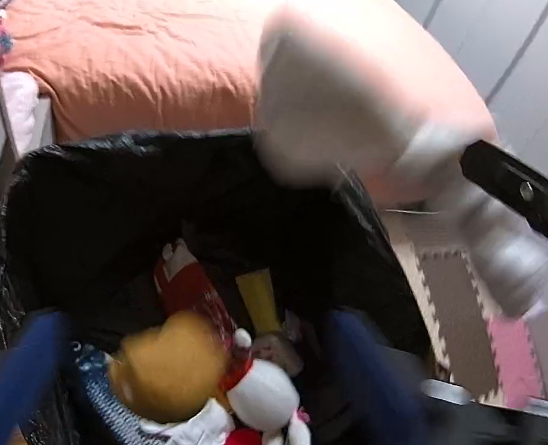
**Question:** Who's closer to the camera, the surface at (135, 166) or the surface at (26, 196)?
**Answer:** surface at (26, 196)

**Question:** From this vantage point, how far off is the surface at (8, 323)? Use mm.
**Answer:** 188

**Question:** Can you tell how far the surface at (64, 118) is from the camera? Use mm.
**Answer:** 676

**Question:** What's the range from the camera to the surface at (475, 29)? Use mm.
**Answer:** 1763

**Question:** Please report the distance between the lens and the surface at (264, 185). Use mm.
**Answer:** 390

